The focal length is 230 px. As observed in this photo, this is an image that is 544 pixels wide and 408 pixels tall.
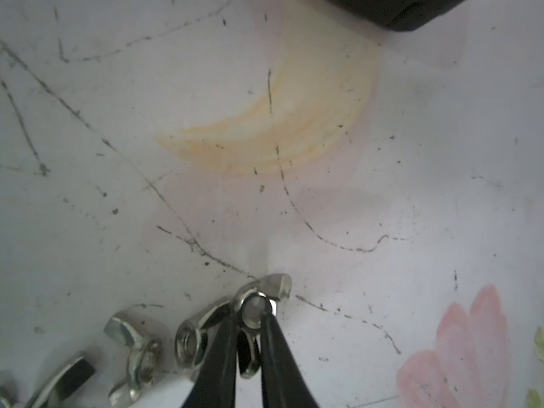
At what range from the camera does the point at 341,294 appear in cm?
12.5

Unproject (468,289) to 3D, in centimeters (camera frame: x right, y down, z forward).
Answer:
(12.7, 5.2, 16.4)

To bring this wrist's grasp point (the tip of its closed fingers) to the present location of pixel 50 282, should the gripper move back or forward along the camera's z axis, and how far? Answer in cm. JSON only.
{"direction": "back", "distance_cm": 2.1}

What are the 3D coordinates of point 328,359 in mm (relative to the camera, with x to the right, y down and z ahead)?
(28, 75, 124)

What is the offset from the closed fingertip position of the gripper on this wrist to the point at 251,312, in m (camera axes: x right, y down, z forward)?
(0.000, -0.004, 0.006)

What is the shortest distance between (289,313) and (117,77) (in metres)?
0.12

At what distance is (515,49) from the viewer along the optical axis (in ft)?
0.56

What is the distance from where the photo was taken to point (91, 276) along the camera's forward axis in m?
0.08

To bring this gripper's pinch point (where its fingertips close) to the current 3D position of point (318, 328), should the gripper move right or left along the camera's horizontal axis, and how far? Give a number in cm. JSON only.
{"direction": "right", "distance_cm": 3.3}

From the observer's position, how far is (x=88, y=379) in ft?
0.26

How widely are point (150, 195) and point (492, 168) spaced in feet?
0.69

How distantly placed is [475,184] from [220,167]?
0.17 meters

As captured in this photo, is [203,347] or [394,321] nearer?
[203,347]

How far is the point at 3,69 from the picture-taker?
0.217 ft

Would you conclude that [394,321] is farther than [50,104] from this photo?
Yes

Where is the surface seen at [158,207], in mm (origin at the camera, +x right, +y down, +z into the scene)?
(-46, 1, 87)

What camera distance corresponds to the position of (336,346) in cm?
12.5

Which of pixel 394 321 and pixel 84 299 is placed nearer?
pixel 84 299

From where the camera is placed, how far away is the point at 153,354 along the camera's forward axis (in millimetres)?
89

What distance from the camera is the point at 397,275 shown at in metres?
0.14

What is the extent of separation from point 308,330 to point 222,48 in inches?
5.08

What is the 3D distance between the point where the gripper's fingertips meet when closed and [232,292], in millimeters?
16

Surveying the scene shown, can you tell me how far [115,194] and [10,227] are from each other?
1.33 inches

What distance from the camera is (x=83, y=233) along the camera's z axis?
0.255 feet

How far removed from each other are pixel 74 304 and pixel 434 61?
21.1 cm
